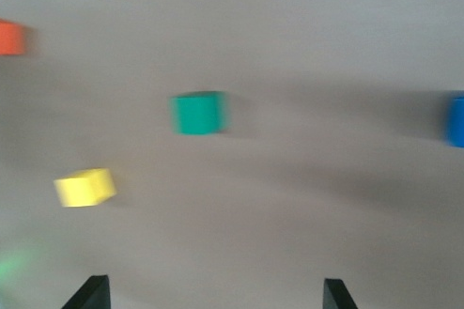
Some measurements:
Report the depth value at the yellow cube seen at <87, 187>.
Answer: 573 mm
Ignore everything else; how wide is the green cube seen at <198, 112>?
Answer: 71 mm
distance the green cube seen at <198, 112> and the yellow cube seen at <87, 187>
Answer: 247 mm
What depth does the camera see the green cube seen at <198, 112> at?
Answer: 455 mm
